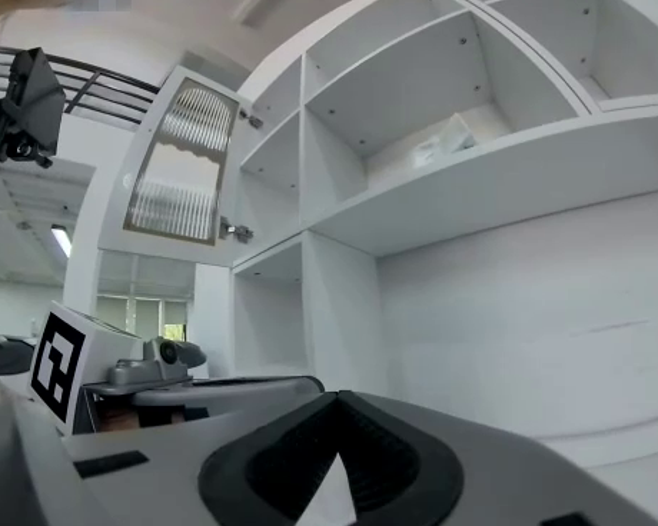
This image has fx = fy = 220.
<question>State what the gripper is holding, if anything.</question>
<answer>Nothing that can be clearly seen</answer>
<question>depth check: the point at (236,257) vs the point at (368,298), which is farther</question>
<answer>point at (236,257)</answer>
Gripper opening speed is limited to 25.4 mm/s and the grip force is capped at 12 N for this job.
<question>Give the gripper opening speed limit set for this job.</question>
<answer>25.4 mm/s</answer>
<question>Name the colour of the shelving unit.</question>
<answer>The shelving unit is white.</answer>
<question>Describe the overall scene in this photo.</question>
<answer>The view looks up at a white shelving unit with several compartments and an open cabinet door with a ribbed glass panel. On the left there is a white block with a black square marker, some grey equipment and a black railing higher up. Part of the gripper fills the bottom of the view.</answer>
